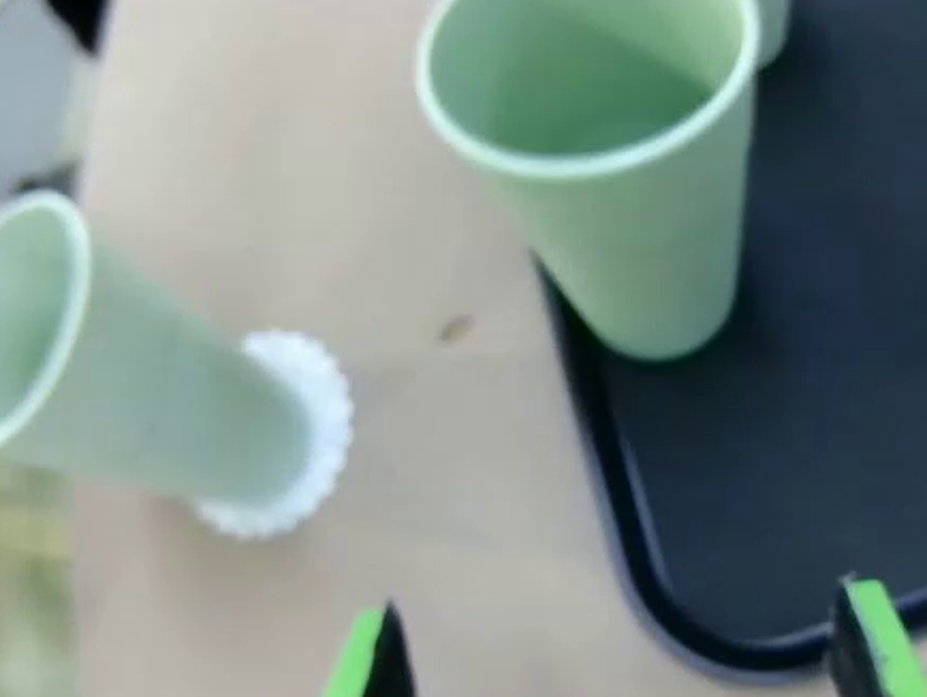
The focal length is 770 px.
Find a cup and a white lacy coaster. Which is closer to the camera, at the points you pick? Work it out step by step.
Cup: pixel (588, 60), depth ≈ 24.3 cm
White lacy coaster: pixel (293, 358), depth ≈ 36.1 cm
Comparison: 24.3 < 36.1
Closer to the camera: cup
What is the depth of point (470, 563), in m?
0.316
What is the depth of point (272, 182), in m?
0.397
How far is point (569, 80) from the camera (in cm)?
24.8
